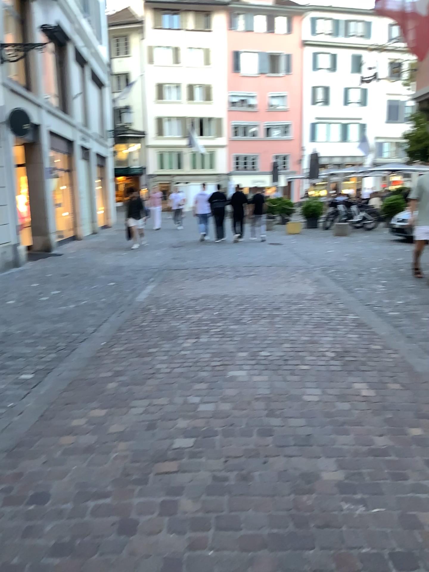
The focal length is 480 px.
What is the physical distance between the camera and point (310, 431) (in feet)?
8.44

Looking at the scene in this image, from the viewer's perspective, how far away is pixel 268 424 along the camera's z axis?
267 cm

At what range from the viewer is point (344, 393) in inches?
121

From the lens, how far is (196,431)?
8.59 ft

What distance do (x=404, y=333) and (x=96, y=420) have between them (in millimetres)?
2936

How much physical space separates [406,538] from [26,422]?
2.16 m

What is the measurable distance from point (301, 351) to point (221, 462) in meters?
1.78

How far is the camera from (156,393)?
3.17 metres

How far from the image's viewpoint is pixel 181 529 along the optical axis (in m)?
1.84

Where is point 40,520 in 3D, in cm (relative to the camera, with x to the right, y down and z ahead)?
(-70, 98, 193)

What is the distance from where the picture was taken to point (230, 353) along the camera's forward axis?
3.92 meters

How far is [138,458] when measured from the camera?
237cm

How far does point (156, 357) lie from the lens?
12.8ft

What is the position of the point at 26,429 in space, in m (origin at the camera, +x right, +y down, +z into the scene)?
(-1.10, 0.88, 2.79)

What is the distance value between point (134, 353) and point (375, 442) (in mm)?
2202

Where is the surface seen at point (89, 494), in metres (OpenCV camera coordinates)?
(-0.55, 0.94, 2.10)

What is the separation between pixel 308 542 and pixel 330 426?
37.2 inches
